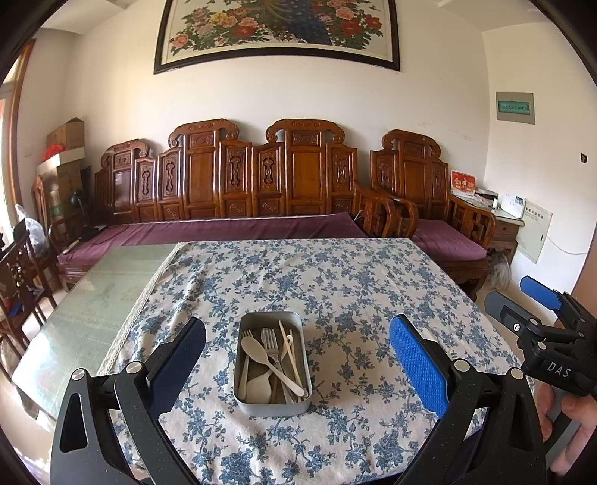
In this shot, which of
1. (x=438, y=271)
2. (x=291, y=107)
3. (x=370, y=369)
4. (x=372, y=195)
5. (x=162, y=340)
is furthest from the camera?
(x=291, y=107)

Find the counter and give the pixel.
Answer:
[93, 299]

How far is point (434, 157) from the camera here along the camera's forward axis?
1.44m

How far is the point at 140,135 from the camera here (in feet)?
4.14

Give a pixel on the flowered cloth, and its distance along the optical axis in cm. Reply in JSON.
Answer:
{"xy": [336, 284], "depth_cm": 64.4}

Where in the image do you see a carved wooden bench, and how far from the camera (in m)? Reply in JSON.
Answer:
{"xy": [261, 179], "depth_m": 1.432}

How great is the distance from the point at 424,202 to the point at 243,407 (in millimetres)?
1731

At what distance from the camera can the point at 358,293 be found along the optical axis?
0.60 m

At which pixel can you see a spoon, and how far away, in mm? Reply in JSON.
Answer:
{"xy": [254, 350], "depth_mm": 397}

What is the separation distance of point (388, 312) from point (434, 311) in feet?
0.47

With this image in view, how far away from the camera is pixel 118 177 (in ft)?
4.32

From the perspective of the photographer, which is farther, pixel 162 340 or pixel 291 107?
pixel 291 107

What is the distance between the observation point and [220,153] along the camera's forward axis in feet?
4.45

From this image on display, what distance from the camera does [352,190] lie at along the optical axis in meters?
1.49

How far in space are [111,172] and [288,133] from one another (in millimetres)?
1443

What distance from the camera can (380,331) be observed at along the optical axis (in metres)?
0.48

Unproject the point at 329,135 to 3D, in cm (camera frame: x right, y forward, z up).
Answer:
(21.1, 138.7, 79.4)

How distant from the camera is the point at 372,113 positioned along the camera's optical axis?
1.34 metres

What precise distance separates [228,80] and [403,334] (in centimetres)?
171.5

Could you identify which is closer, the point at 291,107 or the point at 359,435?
the point at 359,435

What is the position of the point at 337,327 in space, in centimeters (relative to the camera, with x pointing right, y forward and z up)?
(9.0, 49.7, -16.6)
